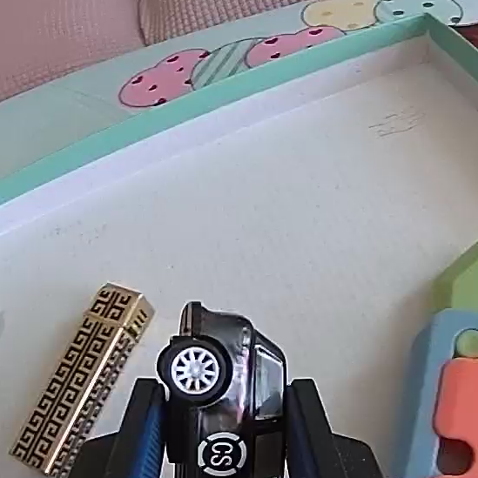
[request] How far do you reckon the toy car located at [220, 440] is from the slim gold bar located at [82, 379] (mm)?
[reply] approximately 100 millimeters
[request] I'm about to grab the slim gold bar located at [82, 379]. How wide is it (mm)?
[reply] approximately 23 millimeters
